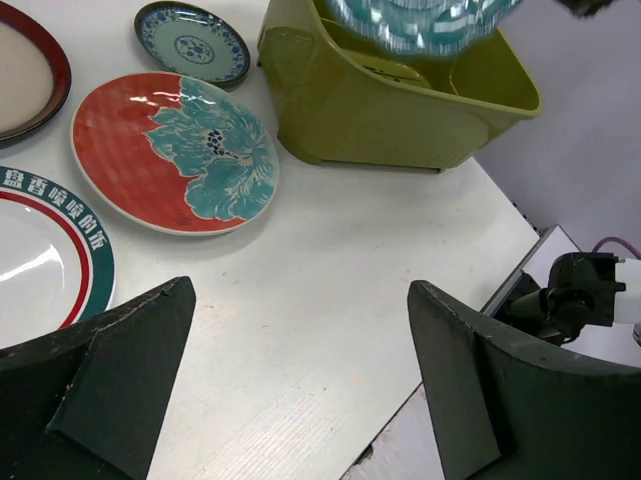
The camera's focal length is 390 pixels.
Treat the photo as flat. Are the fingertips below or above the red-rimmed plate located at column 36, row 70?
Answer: below
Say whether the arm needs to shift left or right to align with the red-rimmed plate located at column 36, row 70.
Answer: left
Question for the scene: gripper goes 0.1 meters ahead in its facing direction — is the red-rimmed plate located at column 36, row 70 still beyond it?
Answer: yes
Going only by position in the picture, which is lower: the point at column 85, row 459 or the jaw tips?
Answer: the point at column 85, row 459
